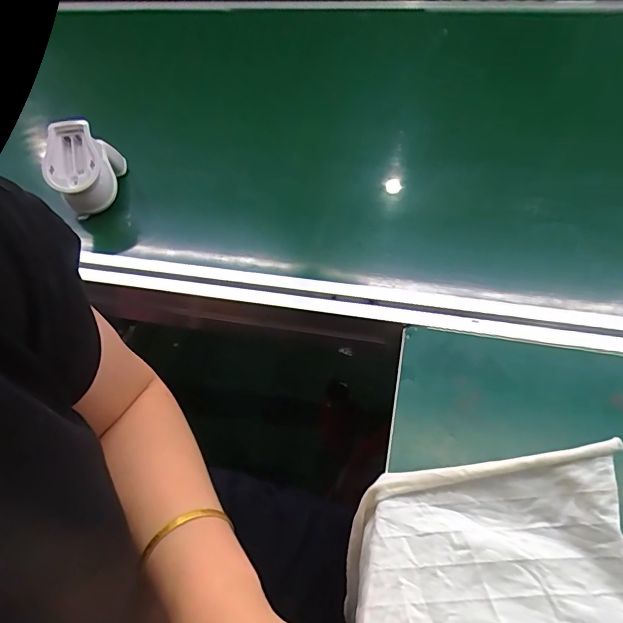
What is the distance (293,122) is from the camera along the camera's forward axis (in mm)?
1016

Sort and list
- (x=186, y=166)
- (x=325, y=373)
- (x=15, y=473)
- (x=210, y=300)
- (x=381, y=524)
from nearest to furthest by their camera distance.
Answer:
(x=15, y=473) < (x=381, y=524) < (x=210, y=300) < (x=325, y=373) < (x=186, y=166)

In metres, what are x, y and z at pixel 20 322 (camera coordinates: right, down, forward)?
(-0.150, 0.005, 0.225)

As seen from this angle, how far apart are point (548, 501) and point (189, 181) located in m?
1.12

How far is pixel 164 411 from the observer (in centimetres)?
36.6

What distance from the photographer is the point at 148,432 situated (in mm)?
338

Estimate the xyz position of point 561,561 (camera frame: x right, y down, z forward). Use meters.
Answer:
(0.154, 0.154, 0.268)

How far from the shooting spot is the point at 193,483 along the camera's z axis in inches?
12.72

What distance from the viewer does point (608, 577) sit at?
0.856 ft

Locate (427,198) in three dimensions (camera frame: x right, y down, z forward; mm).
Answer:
(210, -204, 790)

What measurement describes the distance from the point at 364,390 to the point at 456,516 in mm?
708

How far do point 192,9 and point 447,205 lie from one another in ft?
2.88

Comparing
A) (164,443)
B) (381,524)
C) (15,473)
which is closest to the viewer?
(15,473)

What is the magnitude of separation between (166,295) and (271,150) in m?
0.69

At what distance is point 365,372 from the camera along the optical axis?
0.98 m

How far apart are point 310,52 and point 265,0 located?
0.23 metres

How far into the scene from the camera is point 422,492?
300 millimetres

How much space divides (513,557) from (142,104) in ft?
4.18

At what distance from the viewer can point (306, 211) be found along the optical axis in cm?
103.6

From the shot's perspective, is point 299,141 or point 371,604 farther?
point 299,141

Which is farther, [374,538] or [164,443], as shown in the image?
[164,443]

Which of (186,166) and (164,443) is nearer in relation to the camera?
(164,443)

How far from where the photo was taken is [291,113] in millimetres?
1018
